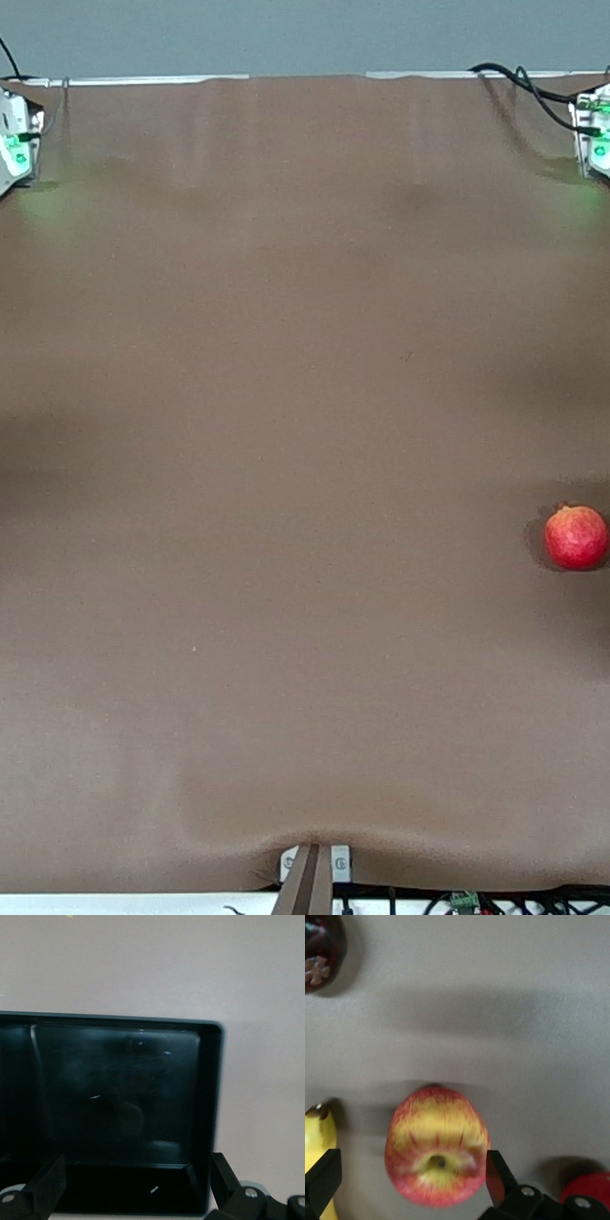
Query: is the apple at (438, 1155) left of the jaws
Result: No.
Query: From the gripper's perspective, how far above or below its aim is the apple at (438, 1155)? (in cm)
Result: 1.3 centimetres up.
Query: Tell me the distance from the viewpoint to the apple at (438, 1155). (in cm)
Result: Approximately 14.7 centimetres.
